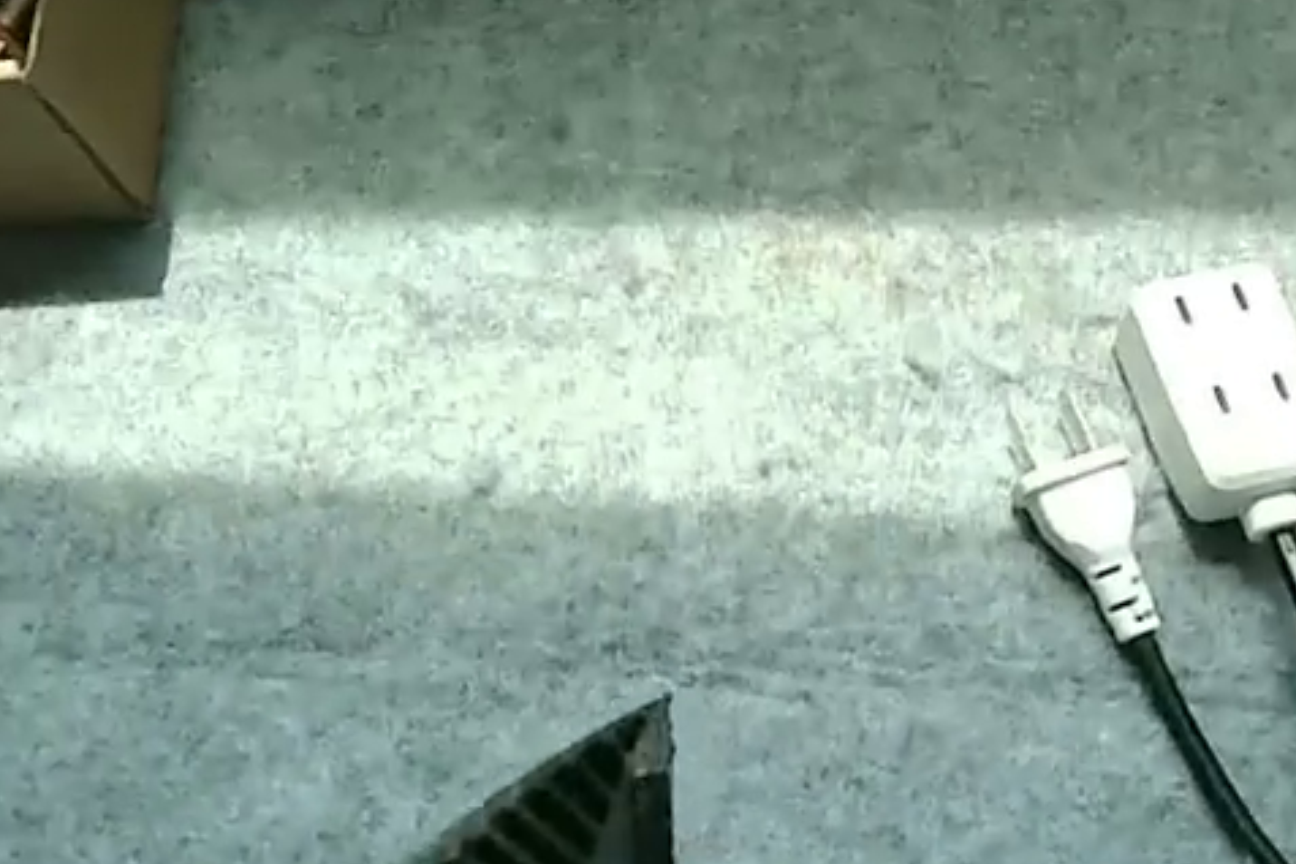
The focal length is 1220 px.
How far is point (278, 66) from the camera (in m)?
0.303
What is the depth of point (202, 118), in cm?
29.9
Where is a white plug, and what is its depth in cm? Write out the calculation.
Location: (1213, 343)
Edge pixels: (1188, 274), (1269, 534)
Apparent size = √((1269 − 1188)² + (534 − 274)²) = 272 px
True size ≈ 5.5 cm
Depth = focal length × true size / apparent size = 1220 × 5.5 / 272 = 24.7 cm
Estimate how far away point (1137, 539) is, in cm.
25.2
